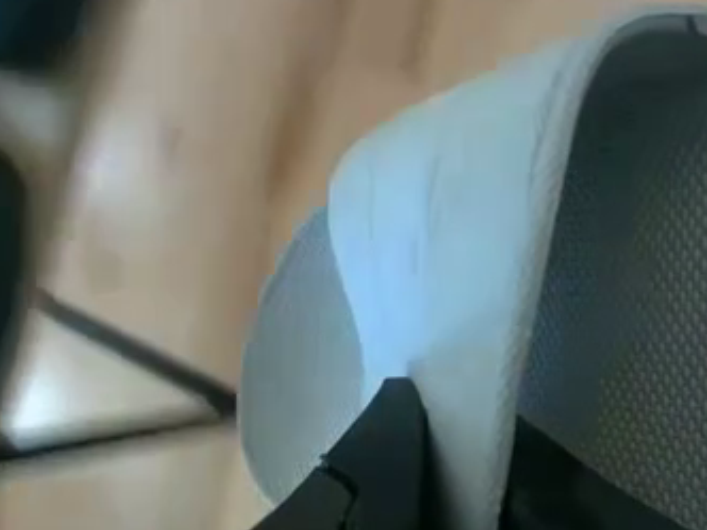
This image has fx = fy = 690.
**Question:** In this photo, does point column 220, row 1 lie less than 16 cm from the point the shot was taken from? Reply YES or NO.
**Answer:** NO.

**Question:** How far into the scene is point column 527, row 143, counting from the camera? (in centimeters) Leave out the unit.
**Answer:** 8.1

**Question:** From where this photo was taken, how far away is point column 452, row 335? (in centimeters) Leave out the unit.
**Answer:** 8.8

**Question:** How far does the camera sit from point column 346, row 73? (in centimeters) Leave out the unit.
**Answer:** 33.6

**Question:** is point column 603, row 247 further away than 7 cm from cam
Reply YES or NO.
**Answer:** YES.

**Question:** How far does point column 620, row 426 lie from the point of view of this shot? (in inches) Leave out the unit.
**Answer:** 5.4

